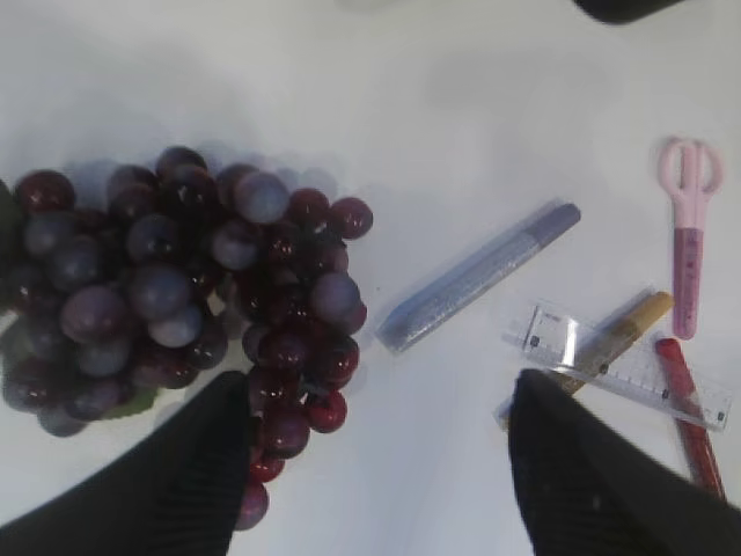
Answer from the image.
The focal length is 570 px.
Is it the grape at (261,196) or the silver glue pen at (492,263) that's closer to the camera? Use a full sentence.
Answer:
For the grape at (261,196) versus the silver glue pen at (492,263), closer to the camera is the grape.
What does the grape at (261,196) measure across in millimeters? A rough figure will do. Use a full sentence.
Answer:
Width-wise, the grape at (261,196) comes in at 18 mm.
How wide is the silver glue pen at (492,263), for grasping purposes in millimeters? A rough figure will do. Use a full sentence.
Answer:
The real-world width of the silver glue pen at (492,263) is close to 19 mm.
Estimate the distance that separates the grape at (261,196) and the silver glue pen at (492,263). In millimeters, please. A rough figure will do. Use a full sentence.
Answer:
Between the grape at (261,196) and the silver glue pen at (492,263), the distance is 143 mm.
